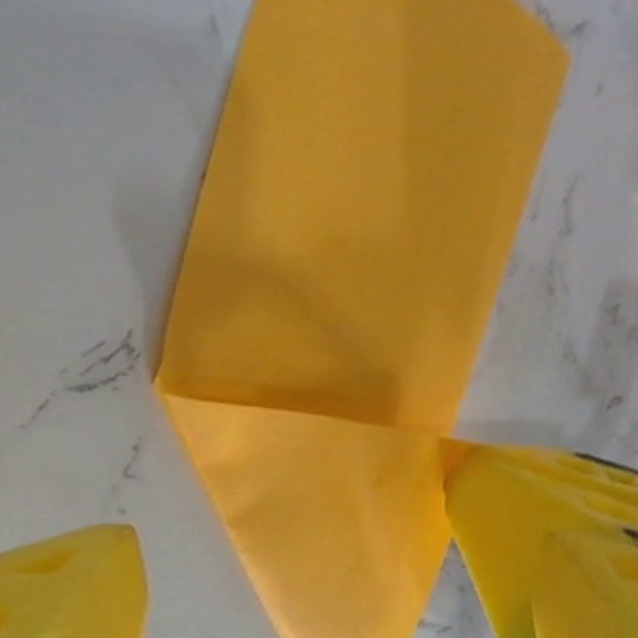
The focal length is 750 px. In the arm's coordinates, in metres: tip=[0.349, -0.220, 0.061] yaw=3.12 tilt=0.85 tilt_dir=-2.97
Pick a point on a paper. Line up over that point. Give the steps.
Paper: at (394, 101)
Spot straight below the gripper: (125, 439)
Gap right in the image ≈ 0.068 m
Gap up in the image ≈ 0.052 m
Image right, in the arm's axes = (cos(yaw), sin(yaw)) = (cos(3.12), sin(3.12)) = (-1.000, 0.022)
Image up, in the arm's axes = (-sin(yaw), cos(yaw)) = (-0.022, -1.000)
Move = gap right × image right + gap up × image up = 0.068 × (-1.000, 0.022) + 0.052 × (-0.022, -1.000) = (-0.069, -0.051) m
Target = tip + move = (0.349, -0.220) + (-0.069, -0.051) = (0.280, -0.271) m
Length of the move = √((-0.069)² + (-0.051)²) = 0.086 m
Lined up already (within 0.02 m)? 0.086 ≥ 0.02, so no
